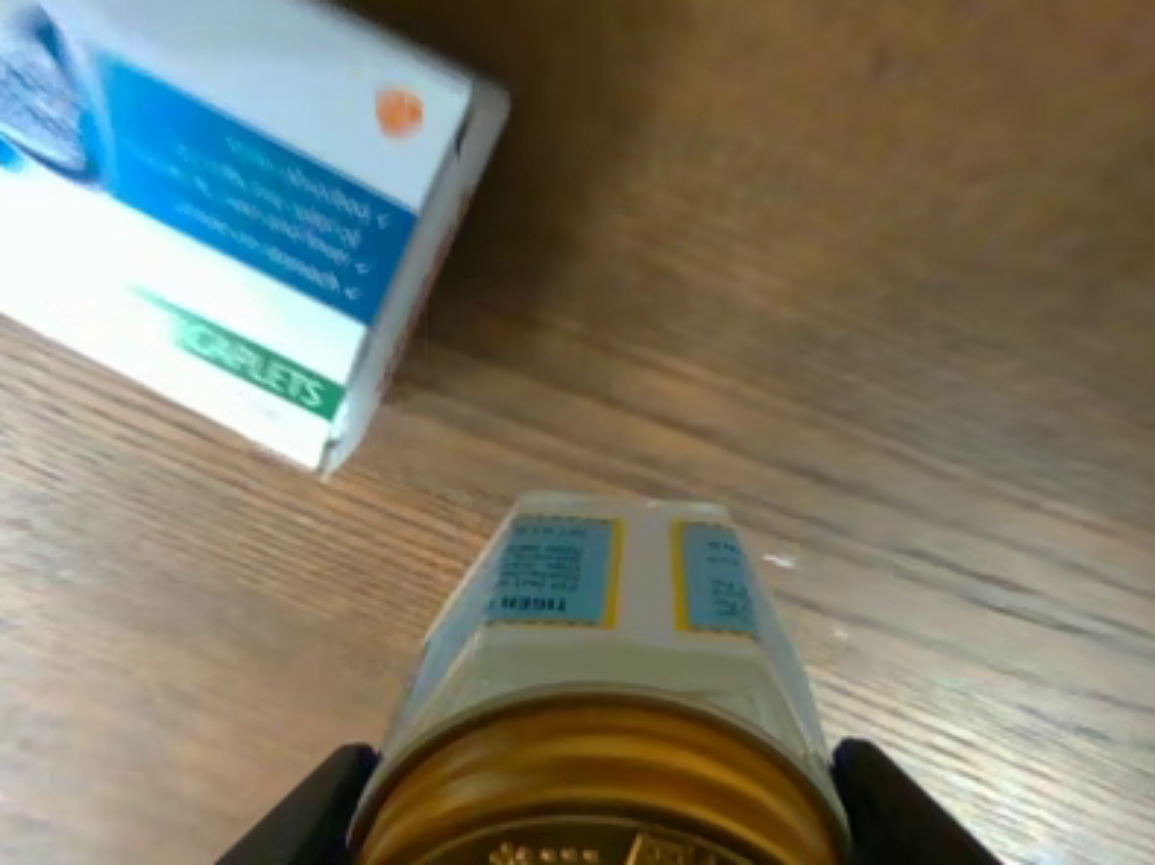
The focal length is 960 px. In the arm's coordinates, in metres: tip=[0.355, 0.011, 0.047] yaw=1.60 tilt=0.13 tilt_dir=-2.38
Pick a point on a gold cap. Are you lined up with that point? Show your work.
Gold cap: at (602, 845)
Spot straight below the gripper: (642, 547)
Error right in the image ≈ 0.002 m
Error up in the image ≈ 0.013 m, after correcting for the viewing angle (in raw pixels, the point is below the landing spot)
Image right, in the arm's axes = (cos(yaw), sin(yaw)) = (cos(1.60), sin(1.60)) = (-0.029, 1.000)
Image up, in the arm's axes = (-sin(yaw), cos(yaw)) = (-1.000, -0.029)
Move = error right × image right + error up × image up = 0.002 × (-0.029, 1.000) + 0.013 × (-1.000, -0.029) = (-0.013, 0.002) m
Goal = tip + move = (0.355, 0.011) + (-0.013, 0.002) = (0.342, 0.013) m
Length of the move = √((-0.013)² + 0.002²) = 0.013 m
Lined up (within 0.02 m)? 0.013 < 0.02, so yes
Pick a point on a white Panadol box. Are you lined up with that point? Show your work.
White Panadol box: at (63, 104)
Spot straight below the gripper: (642, 547)
Error right in the image ≈ -0.061 m
Error up in the image ≈ 0.064 m
Image right, in the arm's axes = (cos(yaw), sin(yaw)) = (cos(1.60), sin(1.60)) = (-0.029, 1.000)
Image up, in the arm's axes = (-sin(yaw), cos(yaw)) = (-1.000, -0.029)
Move = error right × image right + error up × image up = -0.061 × (-0.029, 1.000) + 0.064 × (-1.000, -0.029) = (-0.062, -0.063) m
Goal = tip + move = (0.355, 0.011) + (-0.062, -0.063) = (0.293, -0.052) m
Length of the move = √((-0.062)² + (-0.063)²) = 0.088 m
Lined up (within 0.02 m)? 0.088 ≥ 0.02, so no
